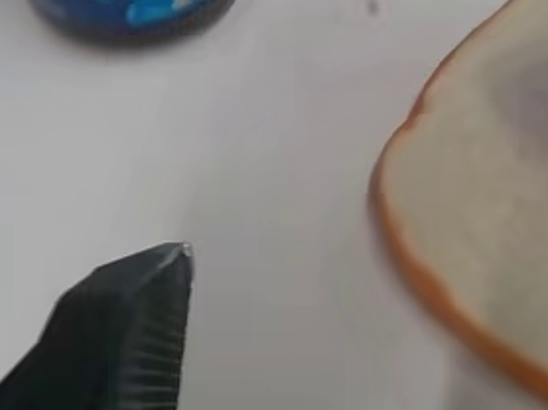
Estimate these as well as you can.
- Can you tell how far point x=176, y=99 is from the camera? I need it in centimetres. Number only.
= 19.1
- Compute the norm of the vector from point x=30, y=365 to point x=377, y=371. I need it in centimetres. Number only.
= 8.8
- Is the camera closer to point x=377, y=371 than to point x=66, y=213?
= Yes
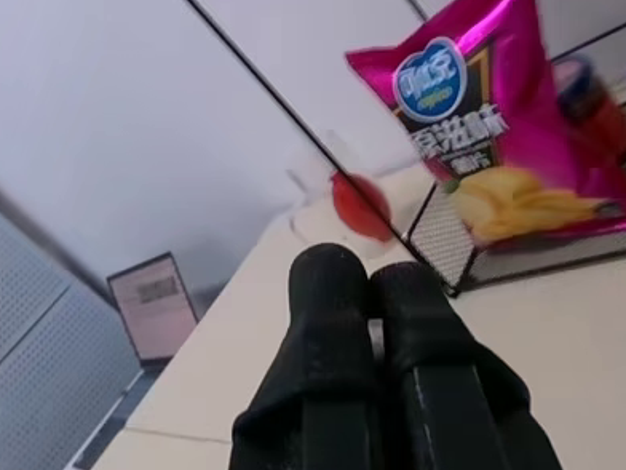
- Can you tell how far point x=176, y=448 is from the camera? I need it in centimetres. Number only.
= 62.9
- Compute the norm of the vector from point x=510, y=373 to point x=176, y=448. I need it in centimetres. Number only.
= 61.1
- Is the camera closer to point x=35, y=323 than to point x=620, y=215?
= No
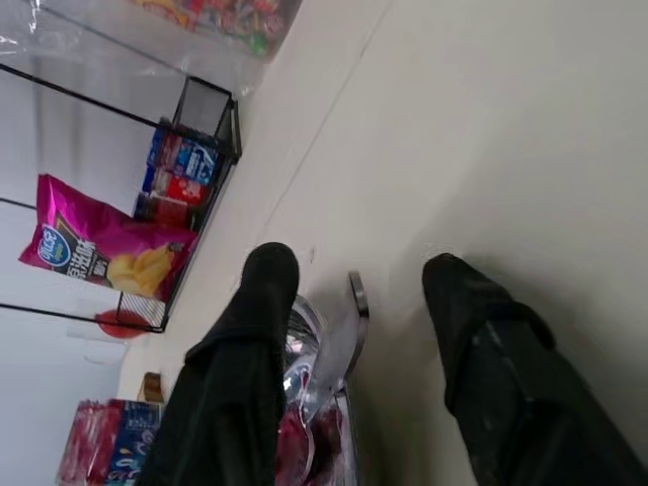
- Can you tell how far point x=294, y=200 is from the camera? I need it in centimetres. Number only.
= 23.9
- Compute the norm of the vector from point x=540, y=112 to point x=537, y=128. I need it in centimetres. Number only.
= 0.4
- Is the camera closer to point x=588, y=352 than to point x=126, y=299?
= Yes
